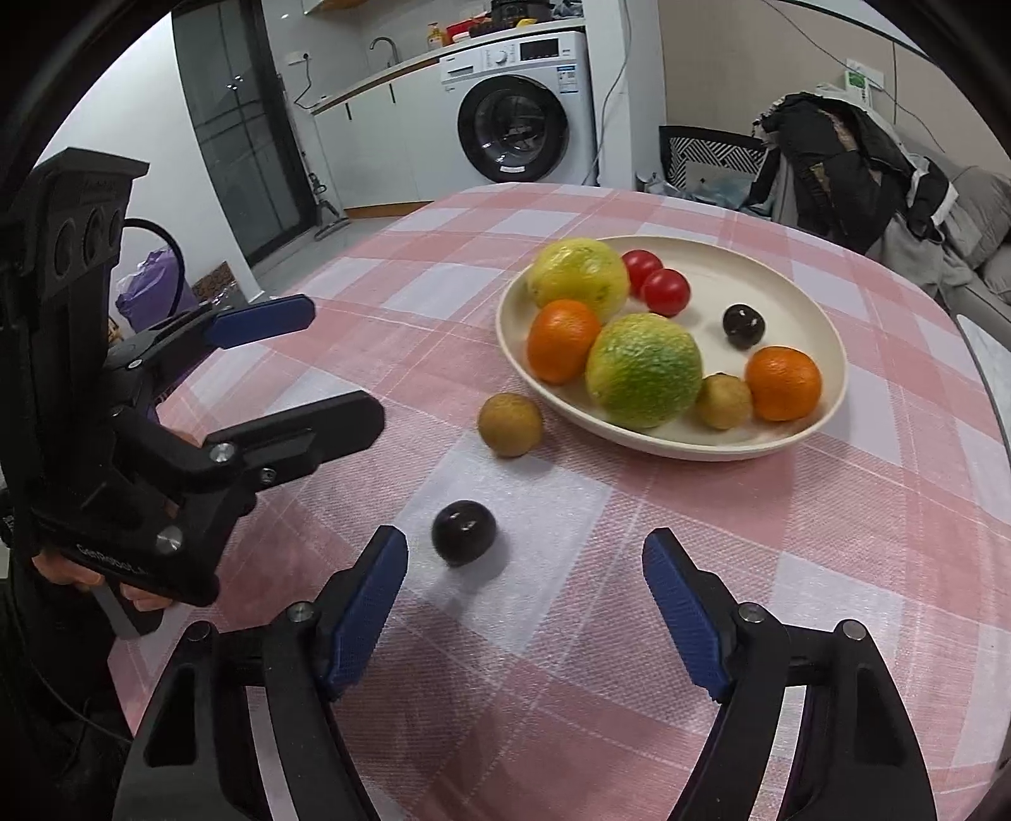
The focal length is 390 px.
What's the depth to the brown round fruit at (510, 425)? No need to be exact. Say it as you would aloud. Sixteen centimetres
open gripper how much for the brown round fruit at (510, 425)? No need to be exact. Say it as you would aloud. Three centimetres
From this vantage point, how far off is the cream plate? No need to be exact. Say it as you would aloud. Eighteen centimetres
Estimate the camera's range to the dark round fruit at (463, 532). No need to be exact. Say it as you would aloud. Fourteen centimetres
